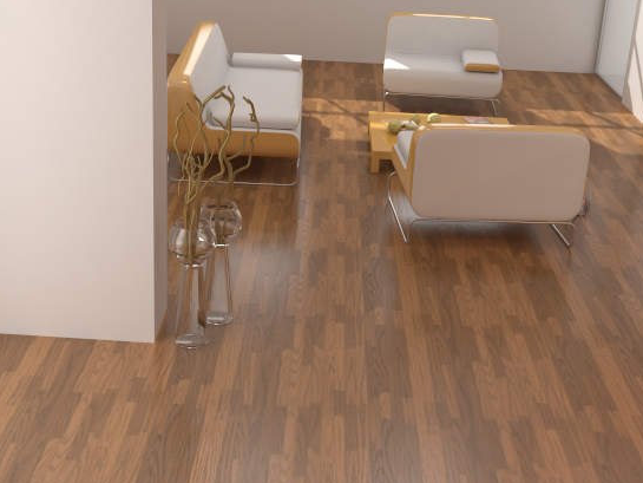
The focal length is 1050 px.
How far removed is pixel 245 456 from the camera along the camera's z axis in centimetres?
371

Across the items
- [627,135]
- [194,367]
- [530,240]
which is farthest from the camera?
[627,135]

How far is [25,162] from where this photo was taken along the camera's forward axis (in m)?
4.17

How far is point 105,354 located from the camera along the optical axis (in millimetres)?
4338

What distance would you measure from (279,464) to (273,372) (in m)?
0.66

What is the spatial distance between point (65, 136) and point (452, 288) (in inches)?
81.5

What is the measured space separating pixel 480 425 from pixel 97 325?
1657 millimetres

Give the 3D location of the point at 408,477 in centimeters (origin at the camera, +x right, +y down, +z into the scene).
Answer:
(30, 82, 365)

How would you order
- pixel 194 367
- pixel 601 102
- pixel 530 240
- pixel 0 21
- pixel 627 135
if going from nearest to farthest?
1. pixel 0 21
2. pixel 194 367
3. pixel 530 240
4. pixel 627 135
5. pixel 601 102

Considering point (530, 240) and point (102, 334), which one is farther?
point (530, 240)

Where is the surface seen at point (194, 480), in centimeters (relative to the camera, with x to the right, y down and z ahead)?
(-44, 81, 355)

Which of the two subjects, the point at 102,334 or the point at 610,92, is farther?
the point at 610,92

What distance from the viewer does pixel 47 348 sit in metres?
4.35

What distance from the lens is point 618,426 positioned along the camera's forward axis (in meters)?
4.05

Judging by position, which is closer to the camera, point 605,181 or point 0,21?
point 0,21

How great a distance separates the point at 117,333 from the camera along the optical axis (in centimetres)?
445

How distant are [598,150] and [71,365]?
4628mm

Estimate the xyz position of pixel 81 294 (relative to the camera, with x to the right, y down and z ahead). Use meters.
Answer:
(-1.02, 0.23, 4.39)

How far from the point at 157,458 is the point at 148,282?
93cm

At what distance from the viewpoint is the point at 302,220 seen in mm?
5951

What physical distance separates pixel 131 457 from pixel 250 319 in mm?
1203

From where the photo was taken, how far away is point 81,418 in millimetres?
3866

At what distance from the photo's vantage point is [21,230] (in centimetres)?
428
